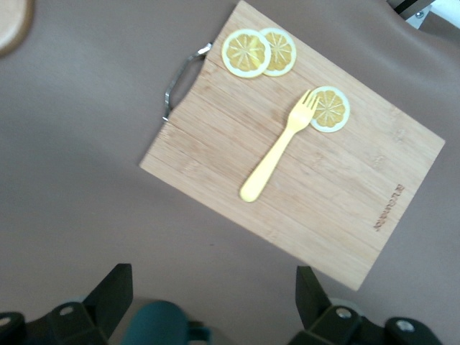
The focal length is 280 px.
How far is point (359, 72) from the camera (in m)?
0.360
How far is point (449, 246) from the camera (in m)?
0.396
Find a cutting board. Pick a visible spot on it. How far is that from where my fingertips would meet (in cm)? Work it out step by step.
Where the fingertips would meet: pixel (214, 280), depth ≈ 16.4 cm
Cutting board: pixel (336, 197), depth ≈ 36.2 cm
Forward = object depth - fingertip depth = 36.2 - 16.4 = 19.8 cm
Right of the fingertips ≈ 14.5 cm
Down from the fingertips ≈ -3.4 cm
Total distance = sqrt(forward^2 + right^2 + down^2) = sqrt(19.8^2 + 14.5^2 + (-3.4)^2) = 24.8 cm
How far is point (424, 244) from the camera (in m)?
0.391
